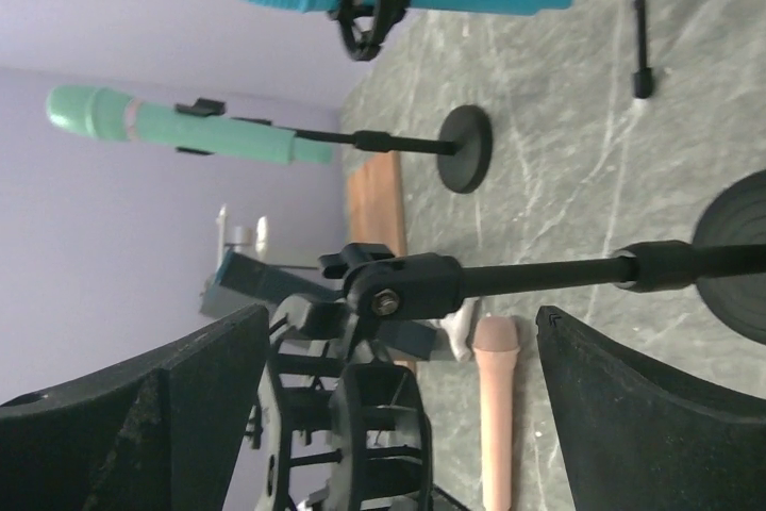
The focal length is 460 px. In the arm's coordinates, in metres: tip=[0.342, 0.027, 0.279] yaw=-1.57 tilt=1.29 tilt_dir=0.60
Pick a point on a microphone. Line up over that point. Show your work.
Microphone: at (96, 112)
Going straight down, the gripper lands at: (401, 311)
Gap right in the image ≈ -0.320 m
Gap up in the image ≈ 0.148 m
Image right, in the arm's axes = (cos(yaw), sin(yaw)) = (cos(-1.57), sin(-1.57)) = (0.001, -1.000)
Image up, in the arm's axes = (-sin(yaw), cos(yaw)) = (1.000, 0.001)
Move = gap right · image right + gap up · image up = -0.320 · (0.001, -1.000) + 0.148 · (1.000, 0.001) = (0.148, 0.320) m
New position = tip + move = (0.342, 0.027) + (0.148, 0.320) = (0.490, 0.347) m
Length of the move = √(0.148² + 0.320²) = 0.353 m
Lined up before moving (within 0.02 m)? 0.353 ≥ 0.02, so no
